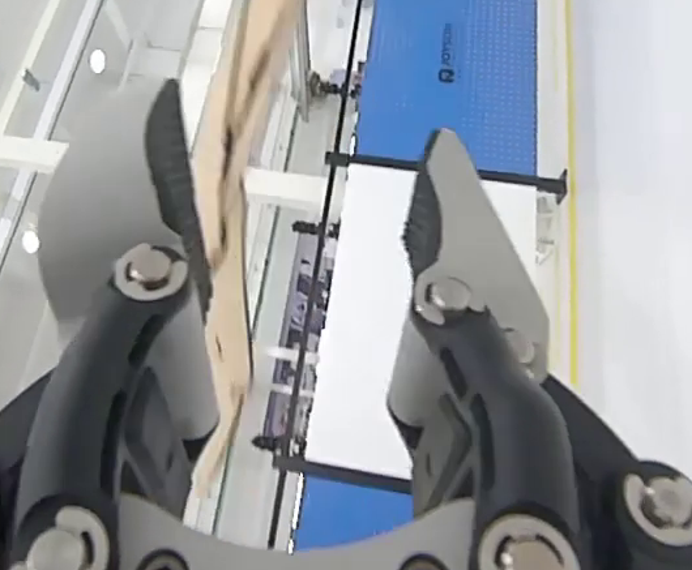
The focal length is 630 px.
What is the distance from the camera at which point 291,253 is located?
244.33 inches

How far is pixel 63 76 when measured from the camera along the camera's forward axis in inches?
168.88

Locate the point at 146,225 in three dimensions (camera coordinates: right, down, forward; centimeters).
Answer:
(-3.2, -0.9, 9.8)

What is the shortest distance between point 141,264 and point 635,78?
2.60 metres

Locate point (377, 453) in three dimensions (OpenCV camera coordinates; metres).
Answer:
(0.123, 0.667, 2.732)

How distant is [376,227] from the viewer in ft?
9.89

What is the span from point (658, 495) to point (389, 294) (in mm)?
2835

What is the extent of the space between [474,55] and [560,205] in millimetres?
937

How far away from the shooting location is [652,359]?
205.5 centimetres

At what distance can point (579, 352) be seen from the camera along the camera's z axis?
2.68 meters

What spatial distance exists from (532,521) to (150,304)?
2.09 inches

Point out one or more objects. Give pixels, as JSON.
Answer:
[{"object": "carton", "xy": [257, 33]}]

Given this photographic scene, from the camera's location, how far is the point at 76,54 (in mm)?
4386

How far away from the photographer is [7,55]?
165.78 inches

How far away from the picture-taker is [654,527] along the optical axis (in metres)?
0.08
